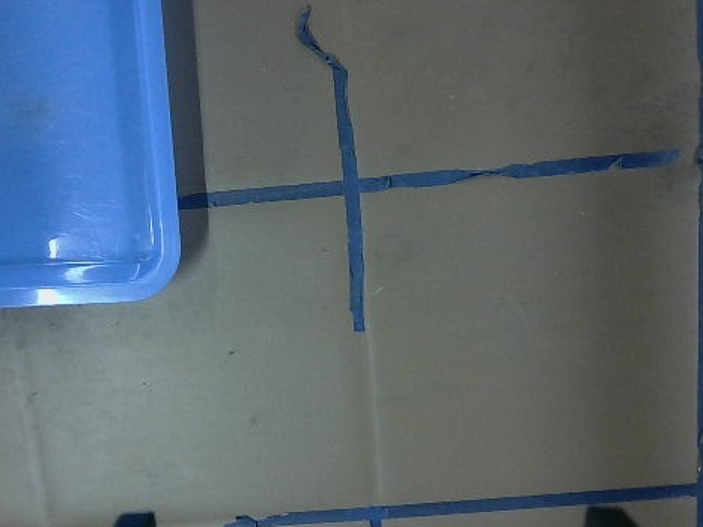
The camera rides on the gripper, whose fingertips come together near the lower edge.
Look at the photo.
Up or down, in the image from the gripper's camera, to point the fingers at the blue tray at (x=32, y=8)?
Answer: up
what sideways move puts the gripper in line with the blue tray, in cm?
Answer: left: 20.0
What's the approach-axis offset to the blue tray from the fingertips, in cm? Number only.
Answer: 32.6
